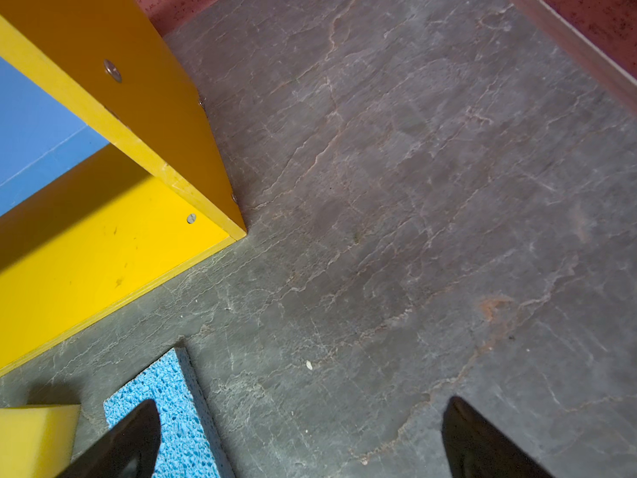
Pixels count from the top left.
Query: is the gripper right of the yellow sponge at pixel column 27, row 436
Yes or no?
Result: yes
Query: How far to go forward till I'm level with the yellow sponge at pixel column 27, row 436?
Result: about 0.083 m
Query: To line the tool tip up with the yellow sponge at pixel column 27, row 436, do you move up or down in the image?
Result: down
